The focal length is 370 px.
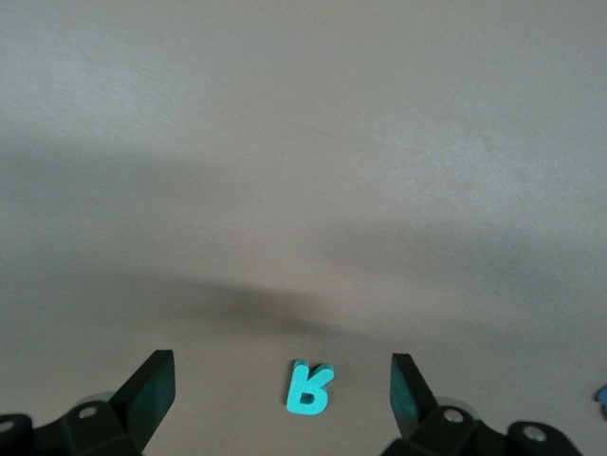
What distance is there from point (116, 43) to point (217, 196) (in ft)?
0.326

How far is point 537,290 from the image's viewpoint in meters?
0.237

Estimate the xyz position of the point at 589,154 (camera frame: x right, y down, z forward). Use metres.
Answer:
(0.174, -0.048, 0.224)

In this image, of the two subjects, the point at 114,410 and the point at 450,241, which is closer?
the point at 114,410

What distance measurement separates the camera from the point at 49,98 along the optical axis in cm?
20.4

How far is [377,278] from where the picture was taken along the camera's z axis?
23.1 centimetres

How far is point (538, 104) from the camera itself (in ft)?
0.712

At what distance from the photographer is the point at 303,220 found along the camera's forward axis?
0.222 metres

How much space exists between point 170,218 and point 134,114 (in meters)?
0.062

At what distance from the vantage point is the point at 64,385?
233 millimetres

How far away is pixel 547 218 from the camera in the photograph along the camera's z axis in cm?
22.9

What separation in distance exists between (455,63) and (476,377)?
20.0 cm

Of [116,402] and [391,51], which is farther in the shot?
[391,51]

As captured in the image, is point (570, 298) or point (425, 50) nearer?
point (425, 50)

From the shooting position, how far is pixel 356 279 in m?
0.230

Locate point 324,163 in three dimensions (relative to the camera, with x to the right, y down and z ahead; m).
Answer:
(0.011, -0.040, 0.217)

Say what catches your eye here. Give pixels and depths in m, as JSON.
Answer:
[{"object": "teal letter", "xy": [309, 388], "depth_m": 0.233}]

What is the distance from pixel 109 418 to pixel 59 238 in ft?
0.496
